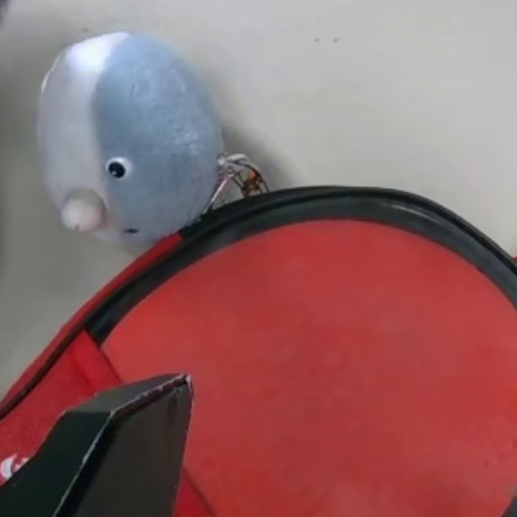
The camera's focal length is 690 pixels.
### I'm wondering how far the table tennis paddle at (346, 408) is from the small pale grey round charm at (128, 130).
A: 0.219 metres
B: 0.068 metres
C: 0.038 metres
D: 0.122 metres
D

### What's the depth of the small pale grey round charm at (128, 130) in this frame?
A: 0.235 metres
B: 0.931 metres
C: 0.589 metres
D: 0.372 metres
A

### What is the depth value of the table tennis paddle at (346, 408)?
A: 0.036 metres
B: 0.067 metres
C: 0.126 metres
D: 0.235 metres
D

### What width must the gripper clear to close on the small pale grey round charm at (128, 130)?
A: 0.034 metres
B: 0.069 metres
C: 0.138 metres
B

